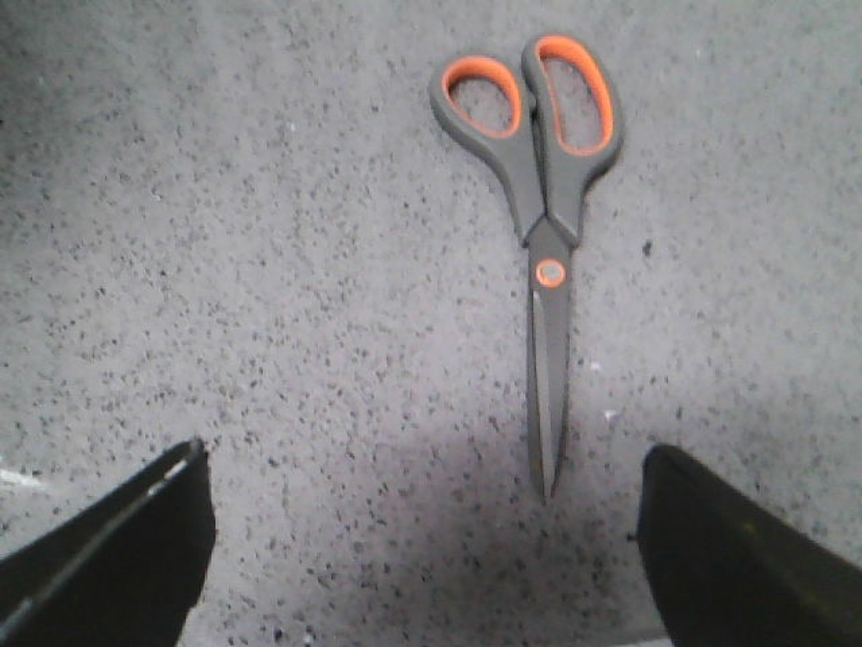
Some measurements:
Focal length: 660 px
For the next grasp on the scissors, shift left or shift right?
Right
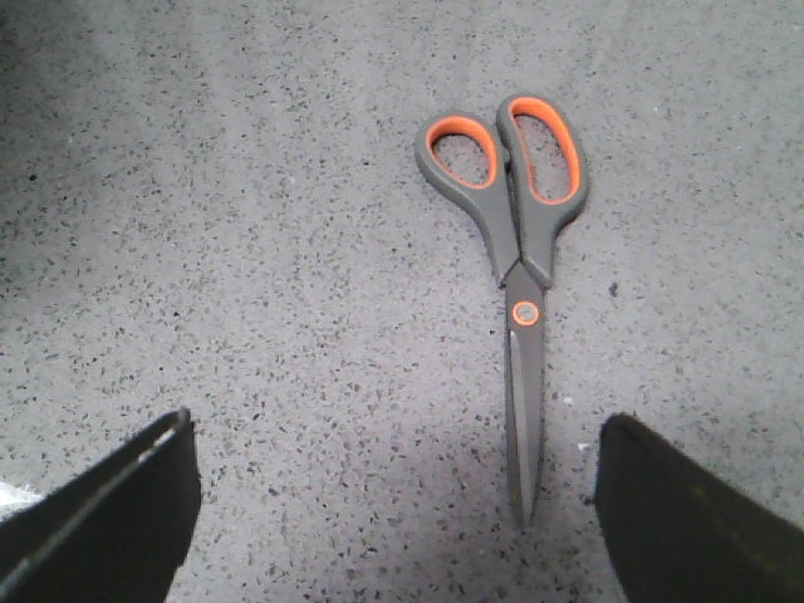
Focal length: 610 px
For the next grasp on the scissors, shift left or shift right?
Right
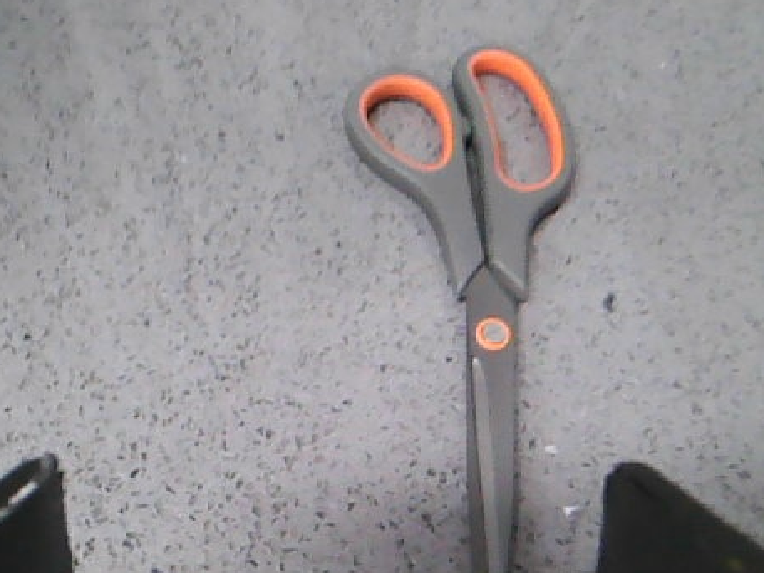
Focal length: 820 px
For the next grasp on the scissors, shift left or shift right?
Right
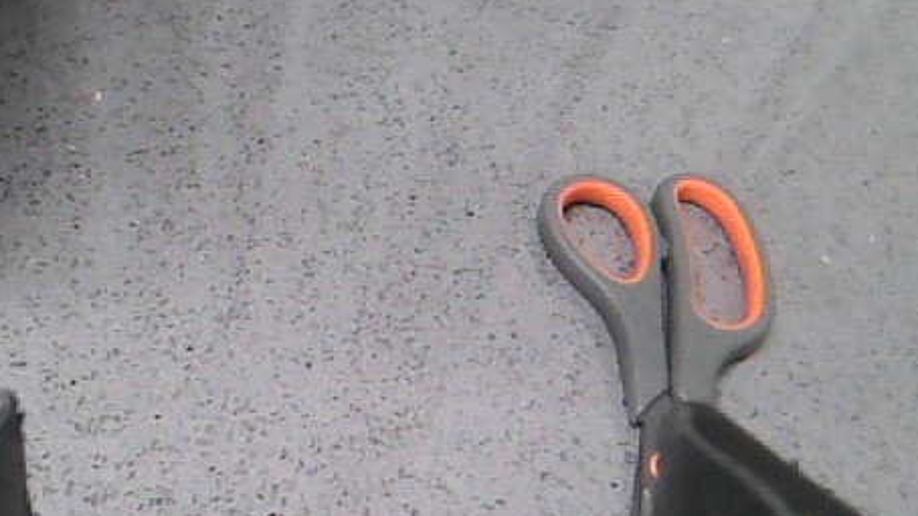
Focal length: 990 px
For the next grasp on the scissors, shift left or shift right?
Right
